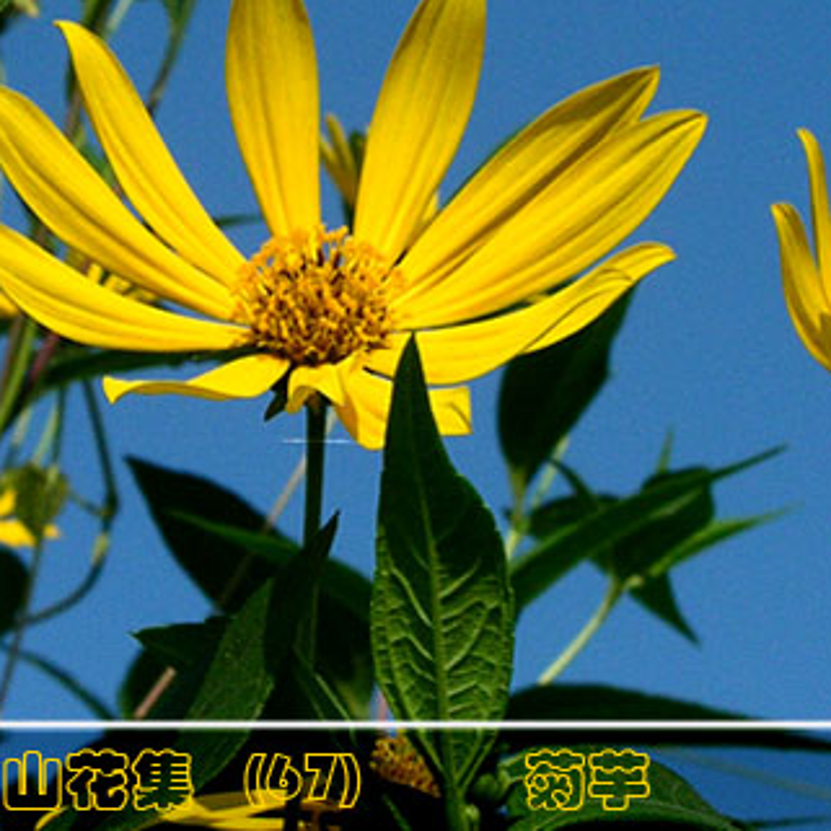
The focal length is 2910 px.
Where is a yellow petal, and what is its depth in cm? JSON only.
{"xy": [76, 293], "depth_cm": 31.9}
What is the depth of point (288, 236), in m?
0.33
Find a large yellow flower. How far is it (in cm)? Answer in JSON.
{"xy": [306, 262], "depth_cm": 33.1}
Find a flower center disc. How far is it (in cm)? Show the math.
Position in the image: (317, 296)
Edges: (234, 299), (399, 286)
Size in pixels = sqrt((399 - 234)**2 + (299 - 286)**2) = 166 px
Actual size ~ 1.9 cm
Depth = focal length * actual size / size in pixels = 2910 * 1.9 / 166 = 33.3 cm
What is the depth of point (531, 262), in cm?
32.7
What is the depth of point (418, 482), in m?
0.29
